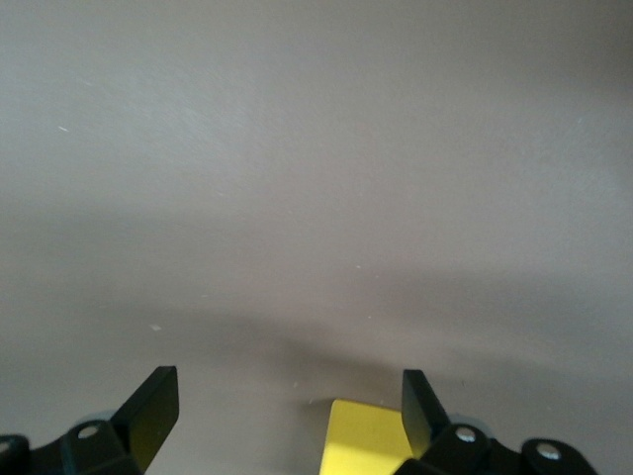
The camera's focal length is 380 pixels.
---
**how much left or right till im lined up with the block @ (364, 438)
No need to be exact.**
That's 0.04m right.

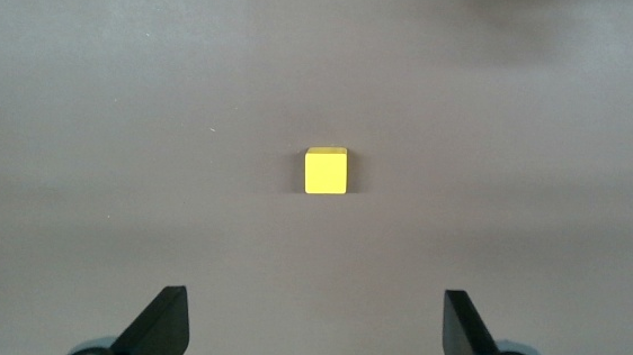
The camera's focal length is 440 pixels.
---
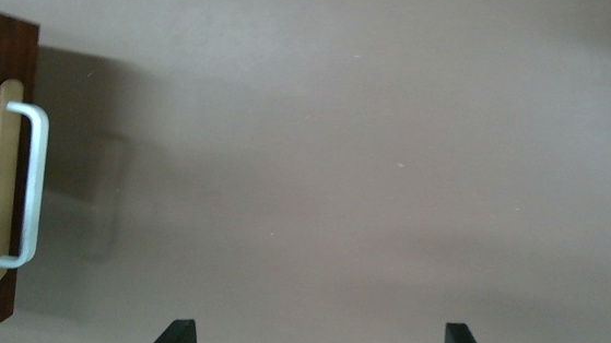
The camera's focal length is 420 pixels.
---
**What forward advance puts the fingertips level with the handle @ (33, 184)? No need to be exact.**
0.26m from the fingertips.

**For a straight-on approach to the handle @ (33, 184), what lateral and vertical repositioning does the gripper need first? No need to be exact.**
0.30m left and 0.03m up to line up with the handle @ (33, 184).

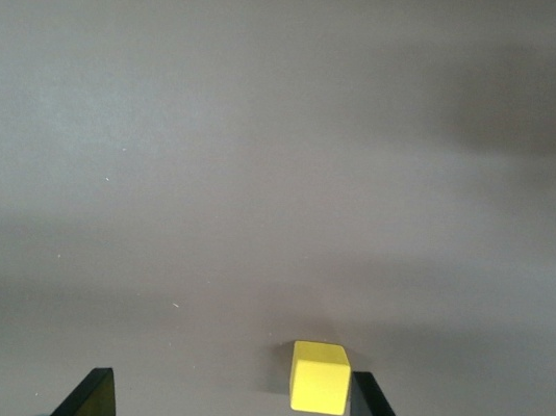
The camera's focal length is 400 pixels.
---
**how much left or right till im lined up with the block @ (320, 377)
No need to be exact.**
0.06m right, approximately.

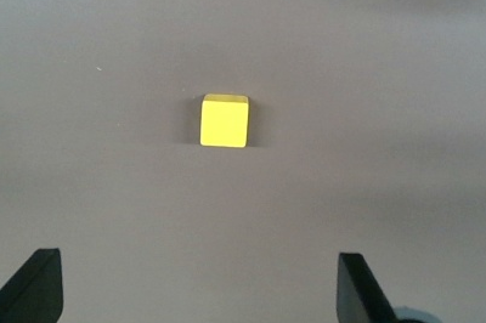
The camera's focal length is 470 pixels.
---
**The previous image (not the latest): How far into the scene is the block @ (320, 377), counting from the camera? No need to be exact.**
It's about 0.36m away.

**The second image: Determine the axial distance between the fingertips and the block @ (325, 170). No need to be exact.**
That'd be 0.36m.

